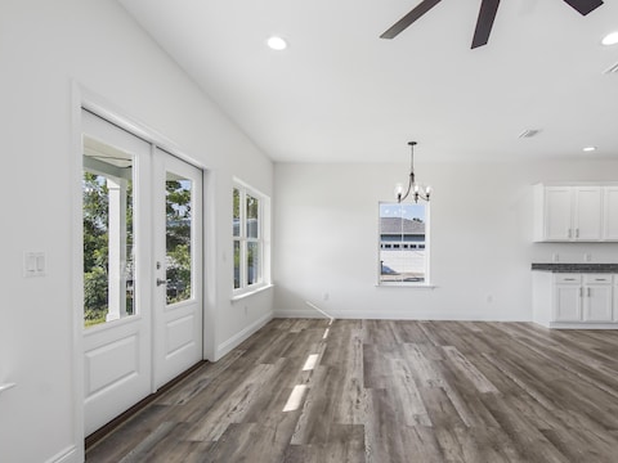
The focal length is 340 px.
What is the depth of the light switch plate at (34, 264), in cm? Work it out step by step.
Edges: (34, 251), (34, 277)
True span: about 12.1 cm
Span in pixels = 277 - 251 = 26 px
Depth = focal length * true span / span in pixels = 340 * 12.1 / 26 = 158.2 cm
